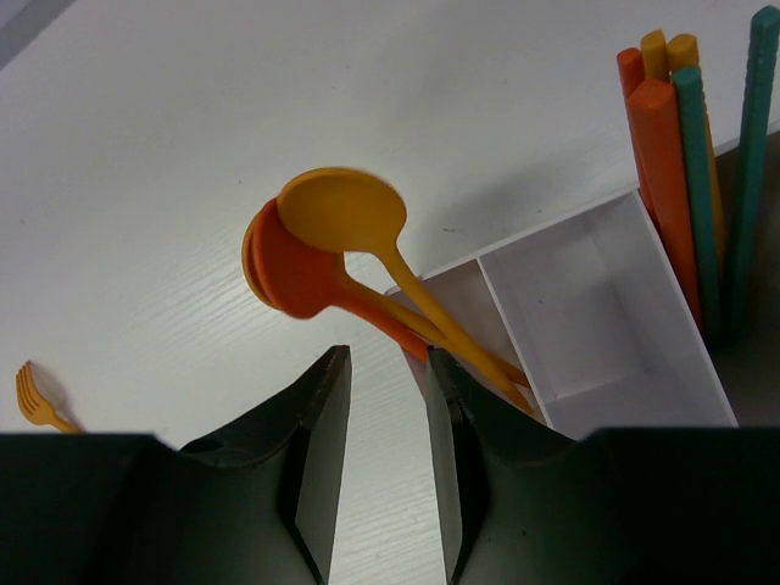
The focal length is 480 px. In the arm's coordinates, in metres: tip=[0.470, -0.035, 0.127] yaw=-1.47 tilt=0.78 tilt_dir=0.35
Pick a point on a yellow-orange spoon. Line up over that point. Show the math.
Yellow-orange spoon: pixel (340, 215)
Going straight down, the gripper lands at: (417, 328)
Gap right in the image ≈ -0.021 m
Gap up in the image ≈ 0.045 m
Image right, in the arm's axes = (cos(yaw), sin(yaw)) = (cos(-1.47), sin(-1.47)) = (0.101, -0.995)
Image up, in the arm's axes = (-sin(yaw), cos(yaw)) = (0.995, 0.101)
Move = gap right × image right + gap up × image up = -0.021 × (0.101, -0.995) + 0.045 × (0.995, 0.101) = (0.043, 0.025) m
Target = tip + move = (0.470, -0.035) + (0.043, 0.025) = (0.513, -0.010) m
Distance to move = √(0.043² + 0.025²) = 0.050 m
Lined up already (within 0.02 m)? 0.050 ≥ 0.02, so no
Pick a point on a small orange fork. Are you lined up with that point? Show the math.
Small orange fork: pixel (37, 395)
Going straight down, the gripper lands at: (417, 328)
Gap right in the image ≈ -0.285 m
Gap up in the image ≈ -0.072 m
Image right, in the arm's axes = (cos(yaw), sin(yaw)) = (cos(-1.47), sin(-1.47)) = (0.101, -0.995)
Image up, in the arm's axes = (-sin(yaw), cos(yaw)) = (0.995, 0.101)
Move = gap right × image right + gap up × image up = -0.285 × (0.101, -0.995) + (-0.072) × (0.995, 0.101) = (-0.100, 0.276) m
Target = tip + move = (0.470, -0.035) + (-0.100, 0.276) = (0.370, 0.241) m
Distance to move = √((-0.100)² + 0.276²) = 0.294 m
Lined up (within 0.02 m)? 0.294 ≥ 0.02, so no
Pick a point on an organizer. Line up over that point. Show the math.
Organizer: pixel (586, 304)
Going straight down, the gripper lands at: (417, 328)
Gap right in the image ≈ 0.075 m
Gap up in the image ≈ 0.003 m
Image right, in the arm's axes = (cos(yaw), sin(yaw)) = (cos(-1.47), sin(-1.47)) = (0.101, -0.995)
Image up, in the arm's axes = (-sin(yaw), cos(yaw)) = (0.995, 0.101)
Move = gap right × image right + gap up × image up = 0.075 × (0.101, -0.995) + 0.003 × (0.995, 0.101) = (0.011, -0.074) m
Target = tip + move = (0.470, -0.035) + (0.011, -0.074) = (0.481, -0.109) m
Distance to move = √(0.011² + (-0.074)²) = 0.075 m
Lined up already (within 0.02 m)? 0.075 ≥ 0.02, so no
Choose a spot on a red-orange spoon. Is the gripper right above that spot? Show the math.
Red-orange spoon: pixel (287, 274)
Going straight down, the gripper lands at: (417, 328)
Gap right in the image ≈ -0.038 m
Gap up in the image ≈ 0.025 m
Image right, in the arm's axes = (cos(yaw), sin(yaw)) = (cos(-1.47), sin(-1.47)) = (0.101, -0.995)
Image up, in the arm's axes = (-sin(yaw), cos(yaw)) = (0.995, 0.101)
Move = gap right × image right + gap up × image up = -0.038 × (0.101, -0.995) + 0.025 × (0.995, 0.101) = (0.021, 0.040) m
Target = tip + move = (0.470, -0.035) + (0.021, 0.040) = (0.491, 0.005) m
Distance to move = √(0.021² + 0.040²) = 0.045 m
Lined up (within 0.02 m)? 0.045 ≥ 0.02, so no
